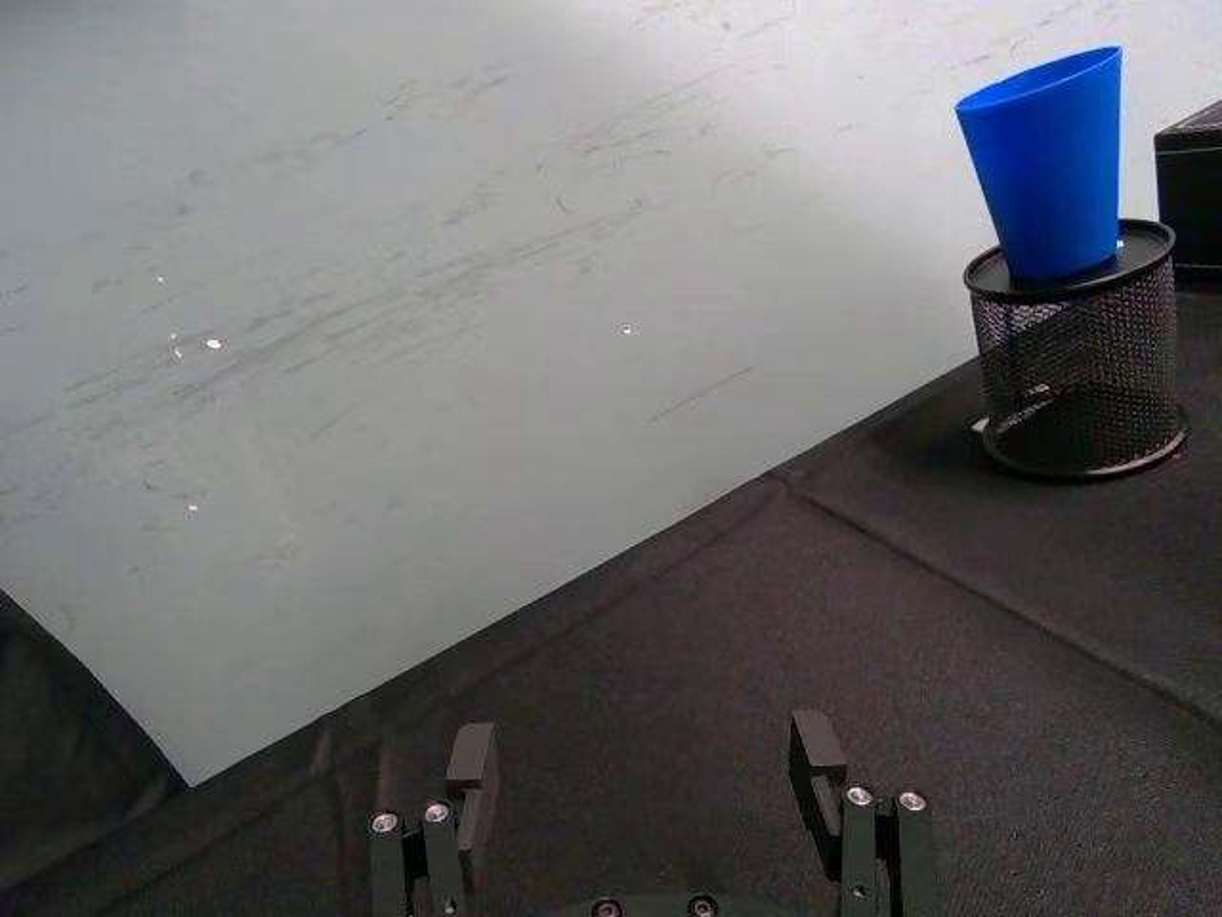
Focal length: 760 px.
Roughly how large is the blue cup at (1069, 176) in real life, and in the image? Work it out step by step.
Physical size ≈ 9.4 cm
Opposite edges: (1034, 69), (1099, 265)
Size in pixels = sqrt((1099 - 1034)^2 + (265 - 69)^2) = 206 px
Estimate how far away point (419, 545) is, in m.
0.699
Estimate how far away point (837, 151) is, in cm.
70.6
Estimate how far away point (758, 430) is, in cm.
77.5
